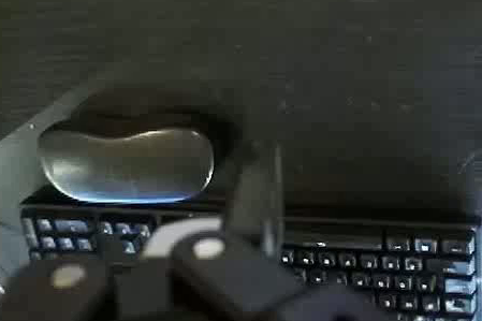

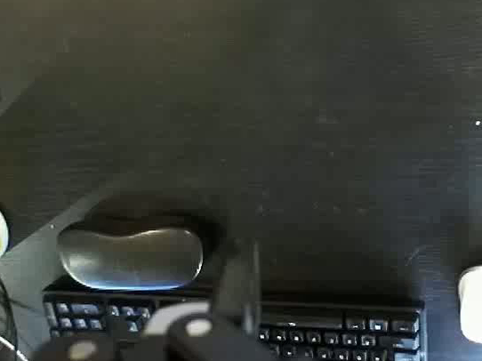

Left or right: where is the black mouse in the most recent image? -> Left
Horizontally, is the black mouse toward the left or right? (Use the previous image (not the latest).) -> Left
